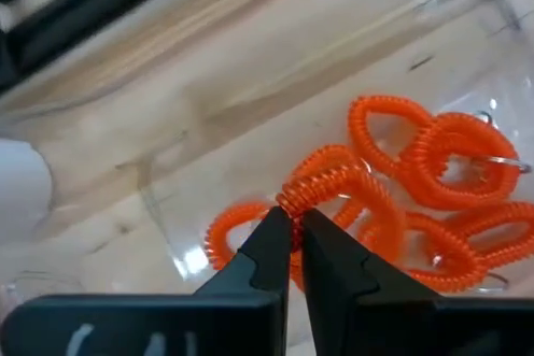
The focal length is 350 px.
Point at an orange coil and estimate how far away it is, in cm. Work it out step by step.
Pixel: (478, 142)
Opposite edges: (427, 206), (494, 129)
Apparent size = √((494 - 427)² + (206 - 129)²) = 102 px
Actual size ≈ 4.7 cm
Distance = focal length · actual size / apparent size = 350 · 4.7 / 102 = 16.1 cm
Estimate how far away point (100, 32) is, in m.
0.204
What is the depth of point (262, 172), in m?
0.197
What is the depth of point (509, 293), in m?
0.182
